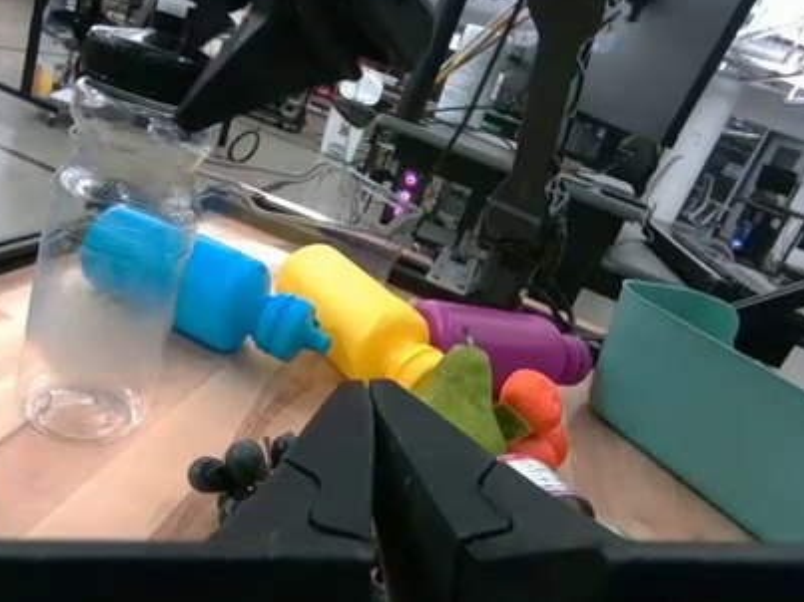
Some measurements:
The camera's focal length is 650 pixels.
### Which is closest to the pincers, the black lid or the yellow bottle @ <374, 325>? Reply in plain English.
When the black lid and the yellow bottle @ <374, 325> are compared by distance to the fingertips, the closer is the black lid.

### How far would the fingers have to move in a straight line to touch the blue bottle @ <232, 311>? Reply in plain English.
The distance from the fingertips to the blue bottle @ <232, 311> is 362 mm.

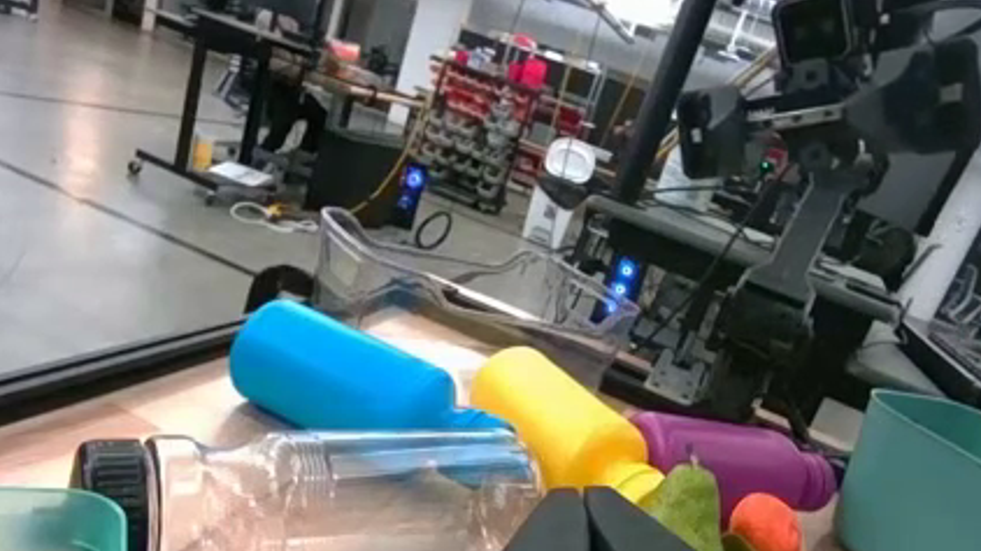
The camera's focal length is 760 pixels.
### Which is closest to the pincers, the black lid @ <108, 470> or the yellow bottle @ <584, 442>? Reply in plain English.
When the black lid @ <108, 470> and the yellow bottle @ <584, 442> are compared by distance to the fingertips, the closer is the black lid.

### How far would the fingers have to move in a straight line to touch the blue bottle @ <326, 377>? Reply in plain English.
The distance from the fingertips to the blue bottle @ <326, 377> is 386 mm.

